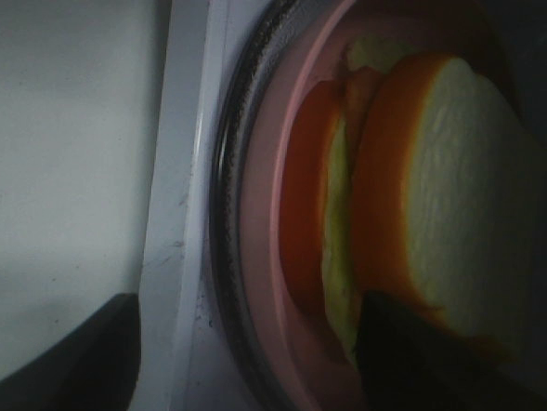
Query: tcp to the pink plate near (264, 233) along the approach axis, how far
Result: 3.0 centimetres
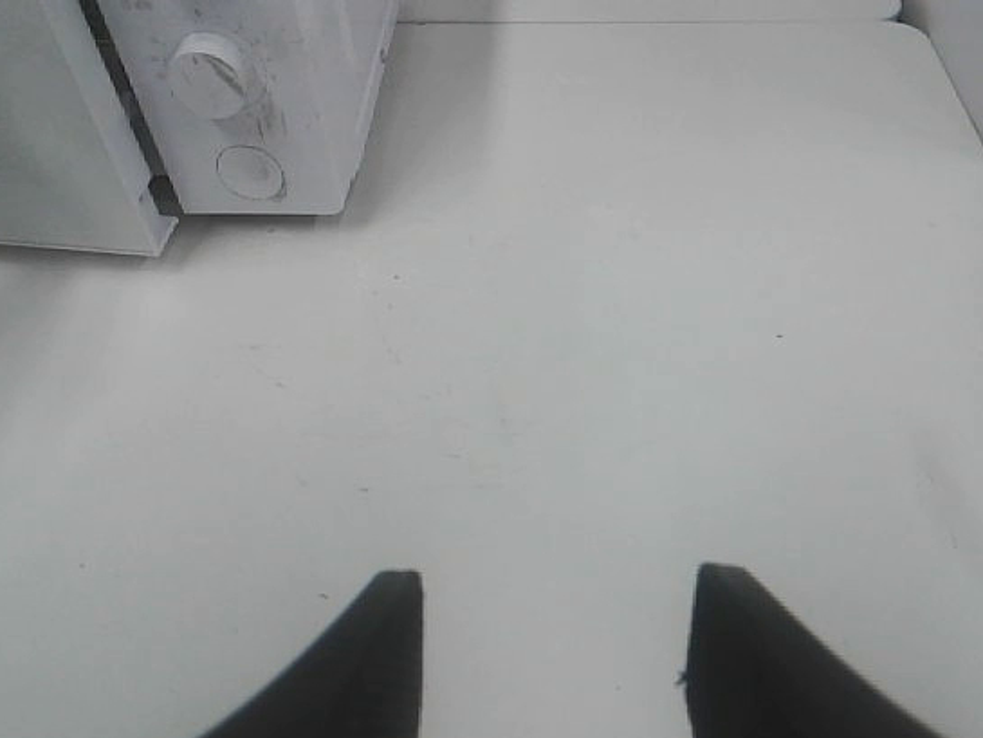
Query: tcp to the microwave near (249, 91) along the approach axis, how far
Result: 37.7 centimetres
